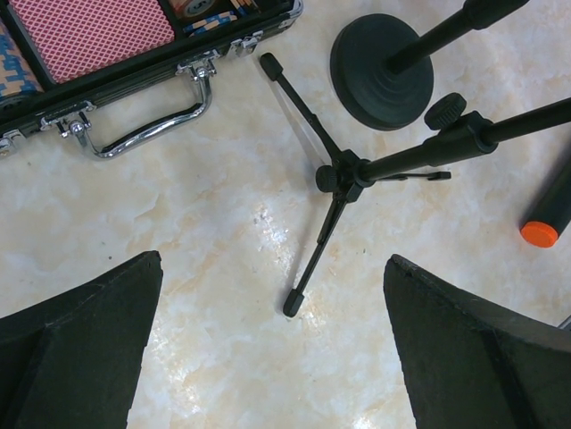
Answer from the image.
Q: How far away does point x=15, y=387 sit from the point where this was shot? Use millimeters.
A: 65 mm.
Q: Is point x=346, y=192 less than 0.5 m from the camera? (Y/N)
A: Y.
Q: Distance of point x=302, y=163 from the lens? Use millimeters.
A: 337 mm.
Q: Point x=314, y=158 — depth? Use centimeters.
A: 34.2 cm.
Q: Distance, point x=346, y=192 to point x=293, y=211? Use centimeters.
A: 5.0 cm.
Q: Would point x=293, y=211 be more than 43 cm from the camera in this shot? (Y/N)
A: N.
